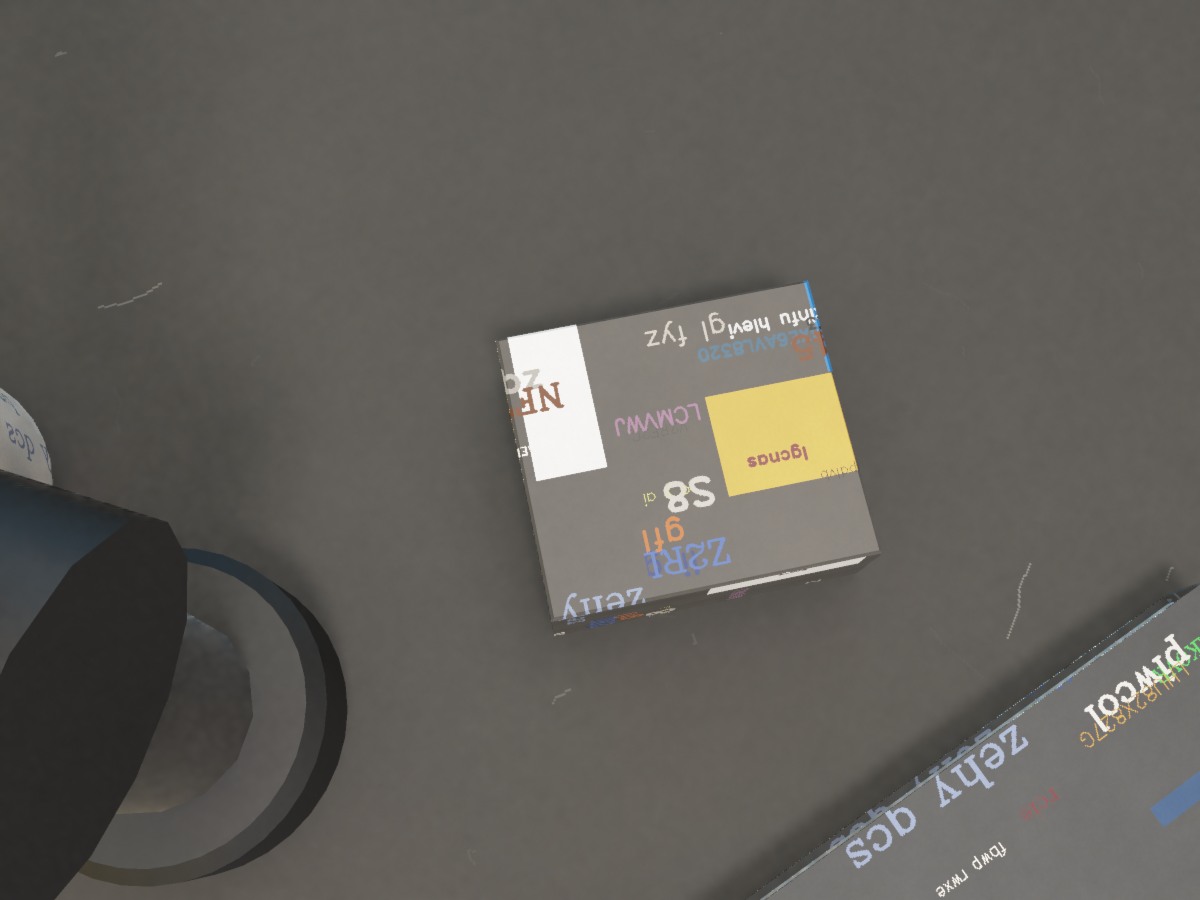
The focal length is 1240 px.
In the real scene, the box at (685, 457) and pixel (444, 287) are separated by 9.3 cm, point to point.
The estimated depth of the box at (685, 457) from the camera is 30.9 cm.
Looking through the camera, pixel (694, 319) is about 31.9 cm away.
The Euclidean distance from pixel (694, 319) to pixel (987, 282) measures 9.6 cm.
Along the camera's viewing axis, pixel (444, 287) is 35.4 cm out.
